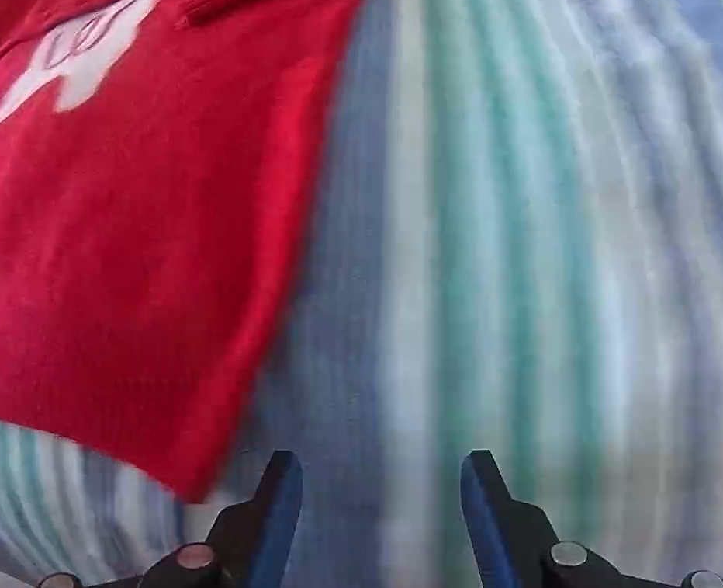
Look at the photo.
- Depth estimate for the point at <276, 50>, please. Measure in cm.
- 19.3cm.
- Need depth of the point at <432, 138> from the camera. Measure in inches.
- 6.7in.
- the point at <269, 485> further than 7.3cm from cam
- Yes.
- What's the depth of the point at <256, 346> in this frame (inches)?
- 5.7in.
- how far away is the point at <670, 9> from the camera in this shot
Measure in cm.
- 18.1cm.
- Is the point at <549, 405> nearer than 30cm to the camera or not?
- Yes.
